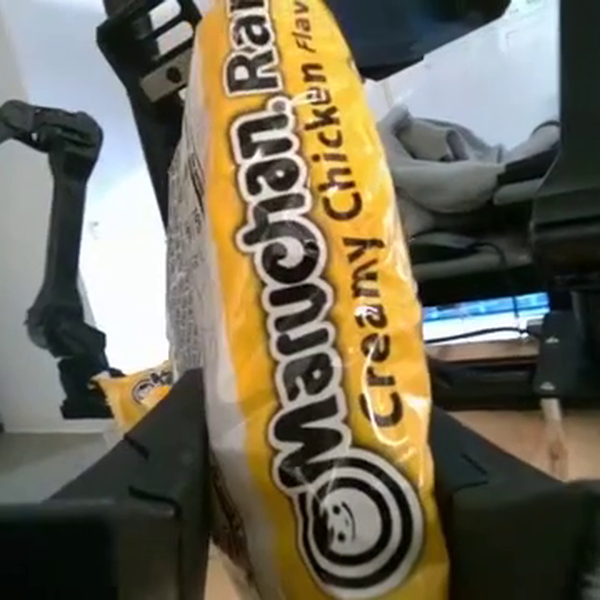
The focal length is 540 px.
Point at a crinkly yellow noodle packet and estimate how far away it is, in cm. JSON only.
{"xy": [305, 285], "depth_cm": 7.9}
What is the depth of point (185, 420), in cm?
8.2
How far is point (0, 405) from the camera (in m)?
3.902
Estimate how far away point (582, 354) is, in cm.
44.1
